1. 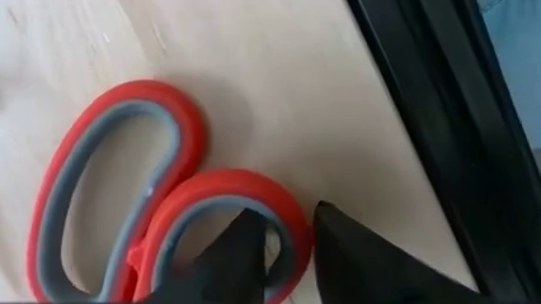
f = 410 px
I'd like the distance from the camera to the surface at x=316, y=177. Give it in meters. Looks like 0.104 metres.
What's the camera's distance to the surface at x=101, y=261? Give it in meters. Looks like 0.111 metres.
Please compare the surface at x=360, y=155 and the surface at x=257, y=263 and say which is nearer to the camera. It's the surface at x=257, y=263.
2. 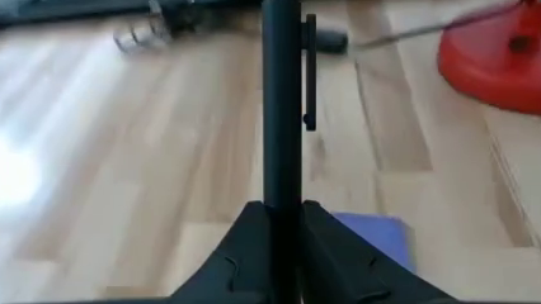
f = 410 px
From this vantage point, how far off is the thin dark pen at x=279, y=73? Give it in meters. The camera is 0.097 metres from the thin dark pen at x=279, y=73.
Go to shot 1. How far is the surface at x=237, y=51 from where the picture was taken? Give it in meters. Close to 0.101 metres.
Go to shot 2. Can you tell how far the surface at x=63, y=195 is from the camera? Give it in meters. It's 0.329 metres away.
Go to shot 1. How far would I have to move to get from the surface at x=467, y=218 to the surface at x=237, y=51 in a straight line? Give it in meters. Just about 0.069 metres.
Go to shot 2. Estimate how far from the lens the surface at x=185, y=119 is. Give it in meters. Maybe 0.382 metres.
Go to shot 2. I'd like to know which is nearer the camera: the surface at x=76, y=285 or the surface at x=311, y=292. It looks like the surface at x=311, y=292 is nearer.
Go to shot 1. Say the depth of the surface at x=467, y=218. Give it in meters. Its depth is about 0.100 metres.
